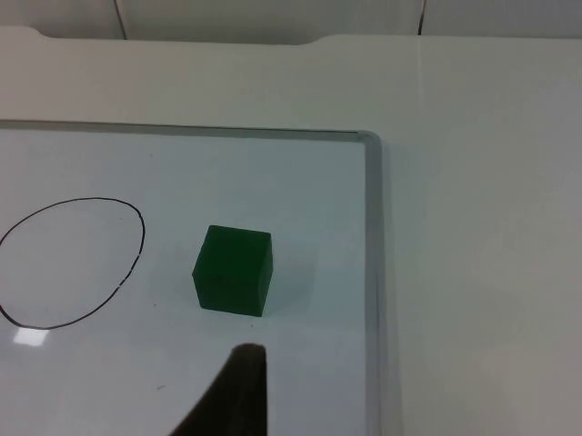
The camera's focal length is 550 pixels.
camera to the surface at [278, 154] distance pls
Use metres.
Approximately 0.558 m.
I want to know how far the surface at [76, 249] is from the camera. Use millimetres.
Approximately 483 mm.
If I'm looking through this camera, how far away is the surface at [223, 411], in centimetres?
Approximately 8.9 cm.
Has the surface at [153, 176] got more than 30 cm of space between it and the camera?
Yep.
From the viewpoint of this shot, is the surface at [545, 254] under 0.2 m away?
Nope.
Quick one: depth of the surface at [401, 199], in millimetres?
Approximately 514 mm.
